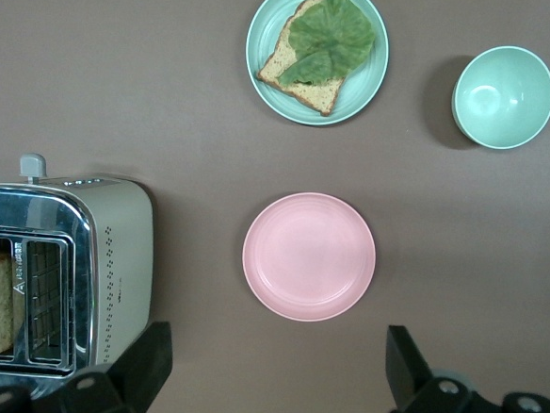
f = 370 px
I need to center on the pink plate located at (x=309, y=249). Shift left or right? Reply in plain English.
With the gripper as reference, the pink plate located at (x=309, y=249) sits to the right.
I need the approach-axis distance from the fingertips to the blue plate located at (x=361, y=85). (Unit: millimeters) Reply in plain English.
For the fingertips to be even with the blue plate located at (x=361, y=85), the arm must advance 382 millimeters.
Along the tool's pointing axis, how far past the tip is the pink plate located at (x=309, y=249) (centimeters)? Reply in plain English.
Along the gripper's pointing direction, the pink plate located at (x=309, y=249) lies ahead of the fingertips by 40.1 centimeters.
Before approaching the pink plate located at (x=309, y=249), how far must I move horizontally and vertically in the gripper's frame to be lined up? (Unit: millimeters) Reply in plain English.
The sideways and vertical offset from the gripper's axis to the pink plate located at (x=309, y=249) is 20 millimeters to the right and 39 millimeters down.
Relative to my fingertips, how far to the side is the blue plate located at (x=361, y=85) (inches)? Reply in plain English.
Relative to the jaws, the side-to-side position of the blue plate located at (x=361, y=85) is 3.7 inches to the right.
